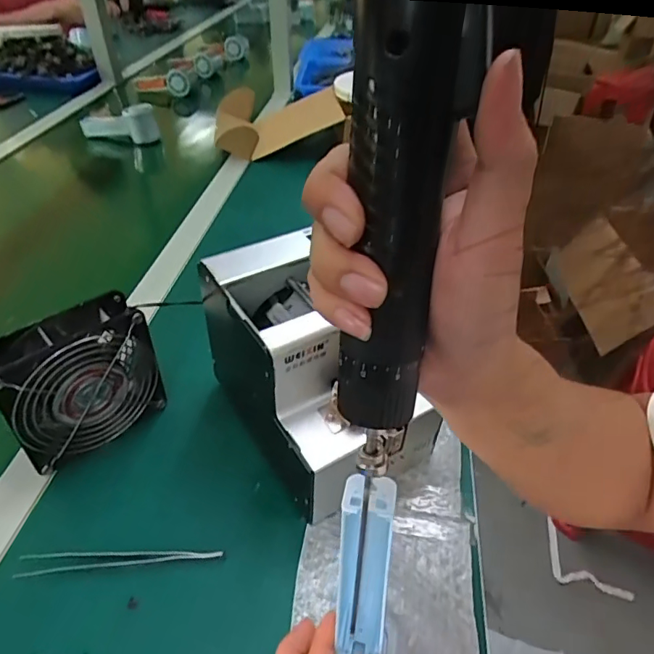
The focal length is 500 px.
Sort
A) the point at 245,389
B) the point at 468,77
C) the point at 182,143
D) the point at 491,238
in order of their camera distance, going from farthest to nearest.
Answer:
the point at 182,143 > the point at 245,389 > the point at 491,238 > the point at 468,77

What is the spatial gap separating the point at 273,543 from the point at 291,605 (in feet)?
0.150

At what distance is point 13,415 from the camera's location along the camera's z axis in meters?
0.366

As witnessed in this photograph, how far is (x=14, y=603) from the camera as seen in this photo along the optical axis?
340 mm

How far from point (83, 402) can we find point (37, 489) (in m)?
0.079

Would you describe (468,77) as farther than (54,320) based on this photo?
No

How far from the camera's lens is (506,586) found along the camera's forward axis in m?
1.050

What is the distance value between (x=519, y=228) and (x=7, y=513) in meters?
0.423

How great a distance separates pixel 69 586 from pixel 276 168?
77.2cm

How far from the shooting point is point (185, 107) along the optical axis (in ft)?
3.969

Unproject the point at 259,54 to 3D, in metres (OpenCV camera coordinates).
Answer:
(-0.270, -1.085, 2.002)

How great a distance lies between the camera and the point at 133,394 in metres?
0.440

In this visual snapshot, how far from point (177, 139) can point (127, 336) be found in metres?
1.060

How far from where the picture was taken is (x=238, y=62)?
1.475m

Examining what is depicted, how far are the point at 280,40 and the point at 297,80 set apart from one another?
0.087m

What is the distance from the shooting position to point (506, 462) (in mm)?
276

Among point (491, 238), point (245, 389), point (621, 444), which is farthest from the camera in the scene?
point (245, 389)

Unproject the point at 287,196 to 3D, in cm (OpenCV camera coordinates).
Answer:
(-7.2, -23.8, 91.4)

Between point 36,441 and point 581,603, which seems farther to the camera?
point 581,603

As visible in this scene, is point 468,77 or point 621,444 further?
point 621,444

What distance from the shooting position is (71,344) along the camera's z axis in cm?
37.5

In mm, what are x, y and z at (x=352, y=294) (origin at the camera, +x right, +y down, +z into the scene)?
(9, -11, 177)

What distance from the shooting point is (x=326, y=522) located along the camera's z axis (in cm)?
38.9
